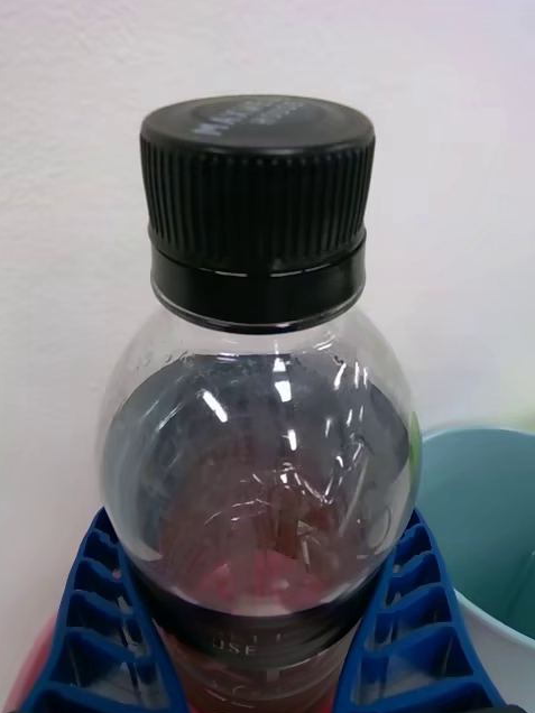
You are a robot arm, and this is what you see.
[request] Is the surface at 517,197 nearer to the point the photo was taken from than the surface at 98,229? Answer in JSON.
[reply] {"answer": false}
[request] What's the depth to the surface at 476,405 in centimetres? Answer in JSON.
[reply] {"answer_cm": 32.7}
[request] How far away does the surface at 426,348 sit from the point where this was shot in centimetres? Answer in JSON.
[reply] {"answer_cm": 27.9}
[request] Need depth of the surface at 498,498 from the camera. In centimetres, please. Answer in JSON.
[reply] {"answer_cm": 33.4}
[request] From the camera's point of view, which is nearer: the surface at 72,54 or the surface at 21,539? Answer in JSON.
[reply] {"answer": "surface at 72,54"}
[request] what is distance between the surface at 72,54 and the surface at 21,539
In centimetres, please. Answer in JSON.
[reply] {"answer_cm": 23.2}
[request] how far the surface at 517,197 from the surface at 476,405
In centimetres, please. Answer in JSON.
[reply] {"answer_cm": 14.9}
